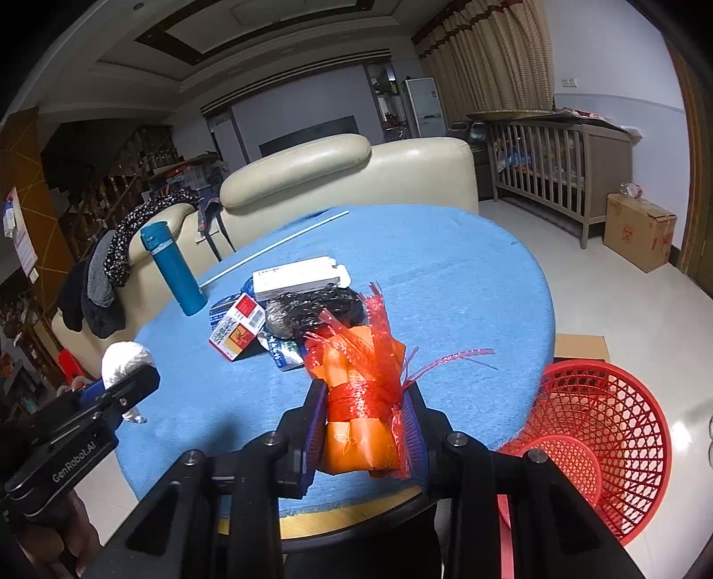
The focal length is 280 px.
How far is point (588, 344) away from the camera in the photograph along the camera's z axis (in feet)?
1.29

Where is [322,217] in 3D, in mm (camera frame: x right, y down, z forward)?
(-118, -301, 812)

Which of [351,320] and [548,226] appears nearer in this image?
[351,320]

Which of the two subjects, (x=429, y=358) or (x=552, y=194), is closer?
(x=429, y=358)

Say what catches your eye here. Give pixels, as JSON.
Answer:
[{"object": "red basket", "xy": [597, 446]}]

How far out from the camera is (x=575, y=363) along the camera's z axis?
0.832 ft

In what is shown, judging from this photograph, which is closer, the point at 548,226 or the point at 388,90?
the point at 548,226

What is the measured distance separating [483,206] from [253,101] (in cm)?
399.9

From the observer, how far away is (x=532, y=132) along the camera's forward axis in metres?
1.37

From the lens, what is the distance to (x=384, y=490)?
18.0 centimetres

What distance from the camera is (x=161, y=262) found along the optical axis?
454mm

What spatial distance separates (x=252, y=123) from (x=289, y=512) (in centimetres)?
501.8

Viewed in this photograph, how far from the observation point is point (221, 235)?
0.85 meters

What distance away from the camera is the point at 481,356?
26.0cm

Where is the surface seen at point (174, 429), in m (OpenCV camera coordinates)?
(-0.242, 0.151, 0.273)

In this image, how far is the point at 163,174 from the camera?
2.49 m

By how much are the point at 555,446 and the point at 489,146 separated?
2620 millimetres

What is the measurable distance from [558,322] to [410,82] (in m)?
4.32
